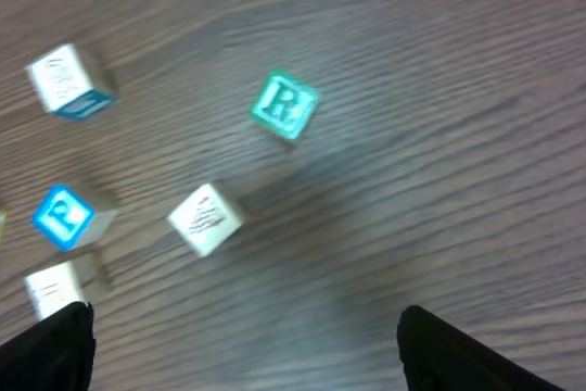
**What does the pale line-marked cube near (205, 218) measure across?**
It's about 0.034 m across.

**Roughly how far is the pale line-marked cube near (205, 218) from the blue-faced cube near (64, 215) in the actual scene?**
0.084 m or so.

**Looking at this photo, what's the depth of the blue-faced cube near (64, 215)?**
About 0.204 m.

